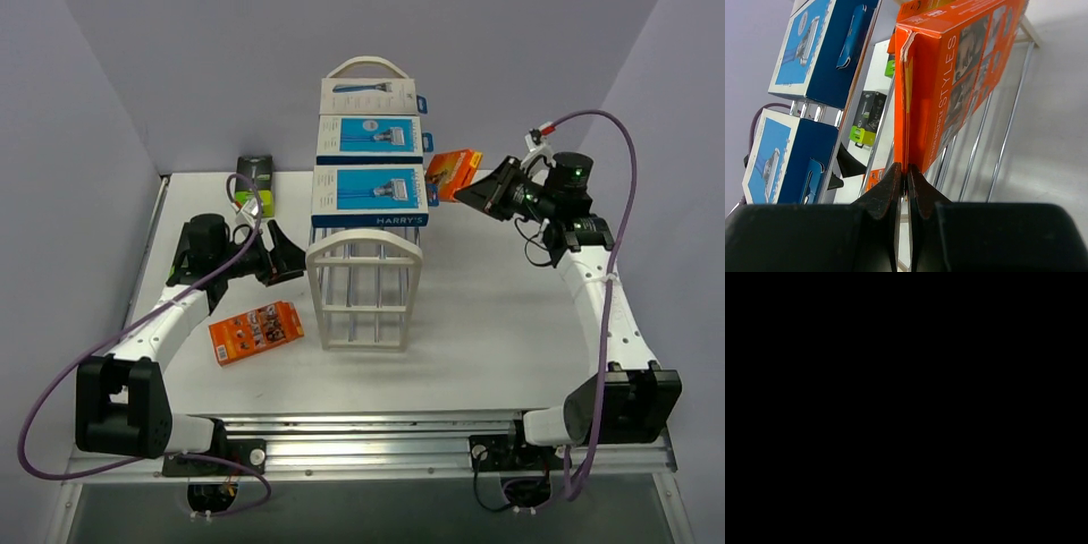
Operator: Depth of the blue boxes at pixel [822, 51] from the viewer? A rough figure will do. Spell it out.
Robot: eighteen centimetres
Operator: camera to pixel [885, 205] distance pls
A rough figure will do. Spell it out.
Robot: eight centimetres
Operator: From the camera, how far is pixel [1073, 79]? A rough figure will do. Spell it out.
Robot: thirty-eight centimetres
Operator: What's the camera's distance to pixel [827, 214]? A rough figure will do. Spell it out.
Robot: three centimetres
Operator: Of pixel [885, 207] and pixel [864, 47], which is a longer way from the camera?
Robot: pixel [864, 47]
